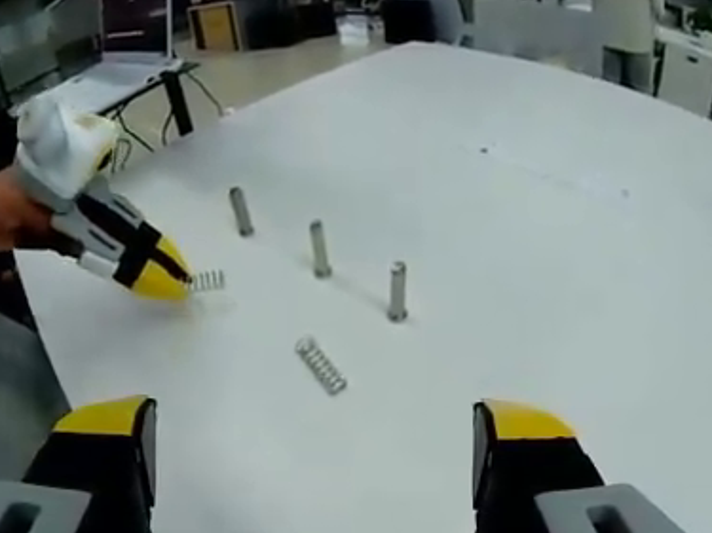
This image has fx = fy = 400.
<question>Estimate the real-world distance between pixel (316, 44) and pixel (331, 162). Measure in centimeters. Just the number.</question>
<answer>463.2</answer>
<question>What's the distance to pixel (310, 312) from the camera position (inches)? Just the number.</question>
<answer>13.6</answer>
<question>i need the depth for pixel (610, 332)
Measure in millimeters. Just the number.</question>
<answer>300</answer>
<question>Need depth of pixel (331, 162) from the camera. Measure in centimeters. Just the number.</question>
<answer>54.1</answer>
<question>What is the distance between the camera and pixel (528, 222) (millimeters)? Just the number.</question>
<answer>417</answer>
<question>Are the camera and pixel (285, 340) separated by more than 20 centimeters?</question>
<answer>Yes</answer>
